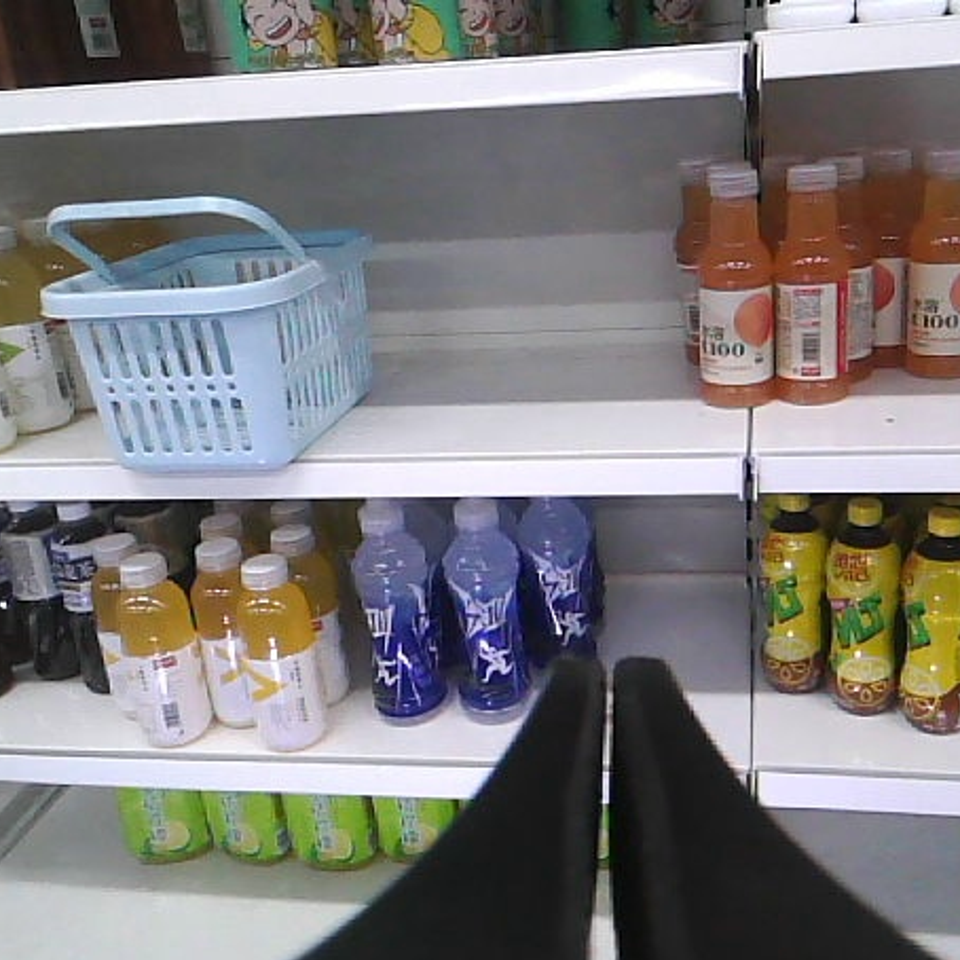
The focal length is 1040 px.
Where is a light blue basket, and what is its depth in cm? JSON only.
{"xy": [220, 343], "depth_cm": 79.3}
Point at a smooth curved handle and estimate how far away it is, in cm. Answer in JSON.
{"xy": [165, 206], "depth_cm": 76.8}
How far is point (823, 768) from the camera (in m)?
0.908
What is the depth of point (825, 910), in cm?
7.1
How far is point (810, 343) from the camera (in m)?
0.881
